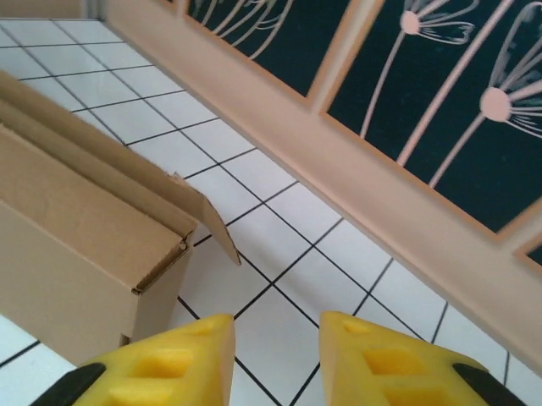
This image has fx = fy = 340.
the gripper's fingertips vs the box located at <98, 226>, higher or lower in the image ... lower
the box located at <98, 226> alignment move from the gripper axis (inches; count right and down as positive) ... -4, 1
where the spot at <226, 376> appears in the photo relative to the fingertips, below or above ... below
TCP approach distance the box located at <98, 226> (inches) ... 4
